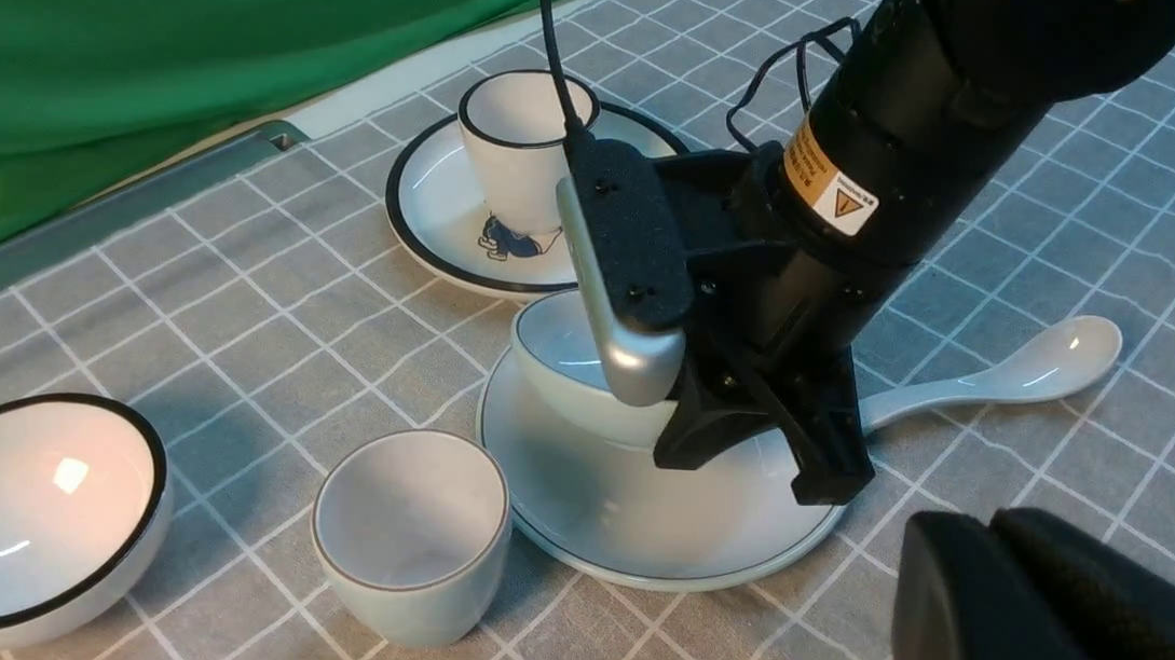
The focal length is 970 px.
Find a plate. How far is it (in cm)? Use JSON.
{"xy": [665, 531], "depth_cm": 43.7}
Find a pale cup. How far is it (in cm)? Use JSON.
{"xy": [410, 509], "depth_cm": 41.0}
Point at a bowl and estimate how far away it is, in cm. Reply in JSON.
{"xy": [37, 484], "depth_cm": 42.2}
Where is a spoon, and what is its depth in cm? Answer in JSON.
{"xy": [1067, 355], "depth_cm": 49.8}
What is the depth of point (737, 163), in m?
0.323
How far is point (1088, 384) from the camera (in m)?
0.489
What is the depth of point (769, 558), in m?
0.418
